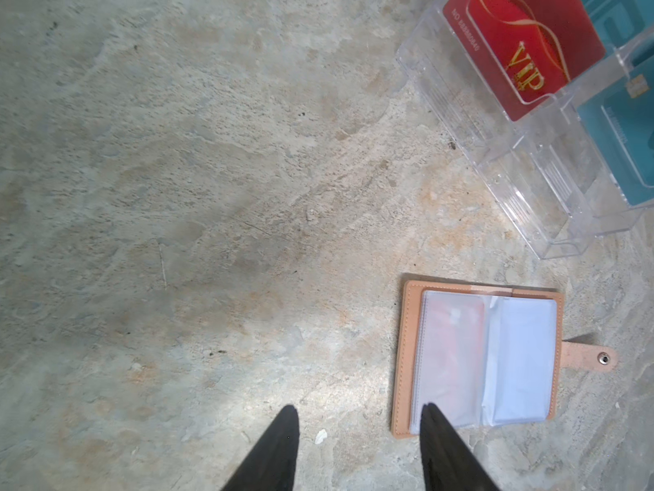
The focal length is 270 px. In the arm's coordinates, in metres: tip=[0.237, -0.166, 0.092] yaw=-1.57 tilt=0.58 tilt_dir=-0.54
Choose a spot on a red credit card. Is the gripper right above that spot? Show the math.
Red credit card: pixel (531, 43)
Going straight down, the gripper lands at: (311, 348)
Gap right in the image ~ 0.133 m
Gap up in the image ~ 0.186 m
Image right, in the arm's axes = (cos(yaw), sin(yaw)) = (cos(-1.57), sin(-1.57)) = (0.001, -1.000)
Image up, in the arm's axes = (-sin(yaw), cos(yaw)) = (1.000, 0.001)
Move = gap right * image right + gap up * image up = 0.133 * (0.001, -1.000) + 0.186 * (1.000, 0.001) = (0.186, -0.133) m
Goal = tip + move = (0.237, -0.166) + (0.186, -0.133) = (0.423, -0.299) m
Distance to move = sqrt(0.186**2 + (-0.133)**2) = 0.229 m
Lined up (within 0.02 m)? 0.229 >= 0.02, so no
